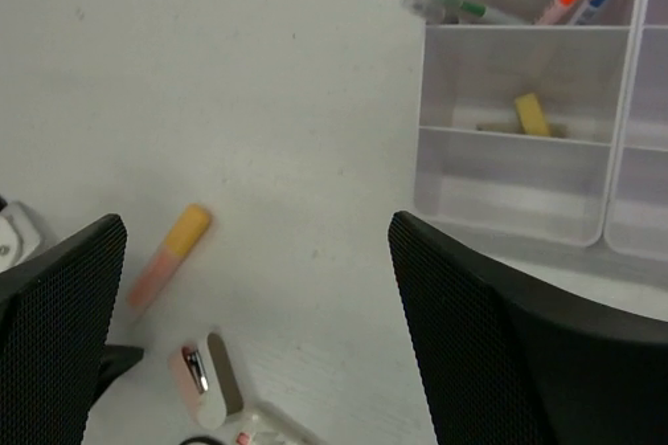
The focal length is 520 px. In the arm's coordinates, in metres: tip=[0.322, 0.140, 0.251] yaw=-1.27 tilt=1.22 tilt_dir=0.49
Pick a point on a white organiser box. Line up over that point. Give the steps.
White organiser box: at (564, 199)
Where the gripper would land: (421, 265)
Offset right in the picture ≈ 0.092 m
Offset up in the picture ≈ 0.036 m
Picture right, in the arm's axes = (cos(yaw), sin(yaw)) = (cos(-1.27), sin(-1.27)) = (0.296, -0.955)
Picture up, in the arm's axes = (-sin(yaw), cos(yaw)) = (0.955, 0.296)
Move = offset right × picture right + offset up × picture up = 0.092 × (0.296, -0.955) + 0.036 × (0.955, 0.296) = (0.062, -0.077) m
Target = tip + move = (0.322, 0.140) + (0.062, -0.077) = (0.384, 0.063) m
Distance to move = √(0.062² + (-0.077)²) = 0.099 m
Already lined up (within 0.02 m)? 0.099 ≥ 0.02, so no
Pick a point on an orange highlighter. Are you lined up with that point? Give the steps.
Orange highlighter: at (191, 225)
Where the gripper would land: (421, 265)
Offset right in the picture ≈ -0.177 m
Offset up in the picture ≈ 0.037 m
Picture right, in the arm's axes = (cos(yaw), sin(yaw)) = (cos(-1.27), sin(-1.27)) = (0.296, -0.955)
Picture up, in the arm's axes = (-sin(yaw), cos(yaw)) = (0.955, 0.296)
Move = offset right × picture right + offset up × picture up = -0.177 × (0.296, -0.955) + 0.037 × (0.955, 0.296) = (-0.017, 0.180) m
Target = tip + move = (0.322, 0.140) + (-0.017, 0.180) = (0.305, 0.320) m
Distance to move = √((-0.017)² + 0.180²) = 0.181 m
Lined up (within 0.02 m)? 0.181 ≥ 0.02, so no
